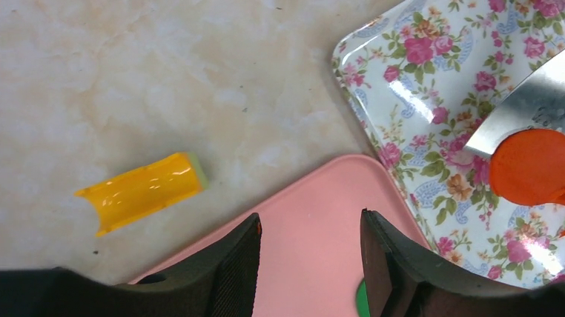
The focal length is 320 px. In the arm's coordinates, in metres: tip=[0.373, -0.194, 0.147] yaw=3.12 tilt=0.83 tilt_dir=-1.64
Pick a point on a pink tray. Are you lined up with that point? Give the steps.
Pink tray: at (311, 261)
Where the gripper would land if lowered vertically: (308, 195)
Gap right in the picture ≈ 0.002 m
Gap up in the picture ≈ -0.057 m
Picture right, in the arm's axes = (cos(yaw), sin(yaw)) = (cos(3.12), sin(3.12)) = (-1.000, 0.022)
Picture up, in the arm's axes = (-sin(yaw), cos(yaw)) = (-0.022, -1.000)
Move = gap right × picture right + gap up × picture up = 0.002 × (-1.000, 0.022) + (-0.057) × (-0.022, -1.000) = (-0.001, 0.057) m
New position = tip + move = (0.373, -0.194) + (-0.001, 0.057) = (0.372, -0.137) m
Length of the move = √((-0.001)² + 0.057²) = 0.057 m
Lined up (within 0.02 m)? 0.057 ≥ 0.02, so no
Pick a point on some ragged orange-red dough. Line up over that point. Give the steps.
Ragged orange-red dough: at (537, 164)
Where the gripper would land if lowered vertically: (308, 195)
Gap right in the picture ≈ 0.161 m
Gap up in the picture ≈ 0.026 m
Picture right, in the arm's axes = (cos(yaw), sin(yaw)) = (cos(3.12), sin(3.12)) = (-1.000, 0.022)
Picture up, in the arm's axes = (-sin(yaw), cos(yaw)) = (-0.022, -1.000)
Move = gap right × picture right + gap up × picture up = 0.161 × (-1.000, 0.022) + 0.026 × (-0.022, -1.000) = (-0.162, -0.022) m
New position = tip + move = (0.373, -0.194) + (-0.162, -0.022) = (0.211, -0.216) m
Length of the move = √((-0.162)² + (-0.022)²) = 0.163 m
Lined up already (within 0.02 m)? 0.163 ≥ 0.02, so no
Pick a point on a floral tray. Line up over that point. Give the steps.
Floral tray: at (431, 64)
Where the gripper would land if lowered vertically: (308, 195)
Gap right in the picture ≈ 0.104 m
Gap up in the picture ≈ 0.111 m
Picture right, in the arm's axes = (cos(yaw), sin(yaw)) = (cos(3.12), sin(3.12)) = (-1.000, 0.022)
Picture up, in the arm's axes = (-sin(yaw), cos(yaw)) = (-0.022, -1.000)
Move = gap right × picture right + gap up × picture up = 0.104 × (-1.000, 0.022) + 0.111 × (-0.022, -1.000) = (-0.106, -0.109) m
New position = tip + move = (0.373, -0.194) + (-0.106, -0.109) = (0.267, -0.303) m
Length of the move = √((-0.106)² + (-0.109)²) = 0.152 m
Lined up already (within 0.02 m)? 0.152 ≥ 0.02, so no
